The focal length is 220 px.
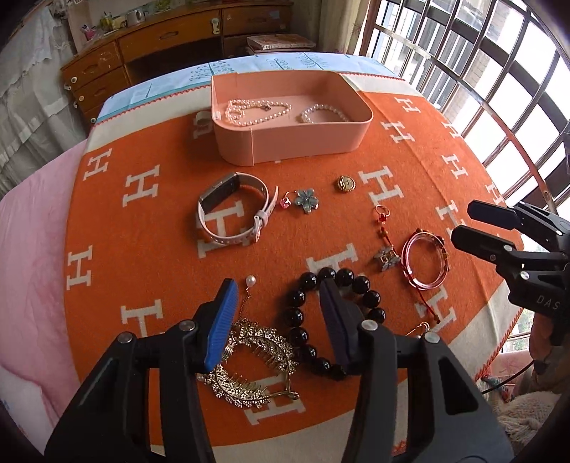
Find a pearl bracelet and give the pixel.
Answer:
(322,112)

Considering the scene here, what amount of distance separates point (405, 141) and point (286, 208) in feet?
0.699

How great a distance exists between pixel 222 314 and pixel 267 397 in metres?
0.105

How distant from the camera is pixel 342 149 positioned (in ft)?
0.764

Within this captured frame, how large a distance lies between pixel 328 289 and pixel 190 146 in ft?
0.728

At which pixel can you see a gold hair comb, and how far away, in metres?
(249, 363), 0.142 metres

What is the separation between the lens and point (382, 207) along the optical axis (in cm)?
21.0

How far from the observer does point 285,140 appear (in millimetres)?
204

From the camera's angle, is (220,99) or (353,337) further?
(220,99)

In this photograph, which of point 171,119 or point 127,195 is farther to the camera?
point 171,119

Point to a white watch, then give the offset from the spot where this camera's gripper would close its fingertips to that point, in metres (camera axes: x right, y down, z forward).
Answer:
(232, 214), offset (-0.043, -0.043, 0.067)

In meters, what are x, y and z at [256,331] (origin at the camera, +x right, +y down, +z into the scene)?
(-0.017, 0.082, 0.150)

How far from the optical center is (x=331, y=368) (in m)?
0.137

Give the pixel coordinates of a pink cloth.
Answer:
[29, 249]

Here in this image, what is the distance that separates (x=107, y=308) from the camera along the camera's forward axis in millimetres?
147

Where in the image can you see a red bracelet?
[426, 264]

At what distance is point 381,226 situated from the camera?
0.657 feet

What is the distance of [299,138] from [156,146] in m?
0.178

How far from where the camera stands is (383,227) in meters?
0.199

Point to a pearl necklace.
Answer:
(257, 110)

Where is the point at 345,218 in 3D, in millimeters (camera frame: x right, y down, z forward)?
(62, -5, 202)

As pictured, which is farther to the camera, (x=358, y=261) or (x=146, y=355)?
(x=358, y=261)

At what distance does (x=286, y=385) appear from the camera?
13.5cm
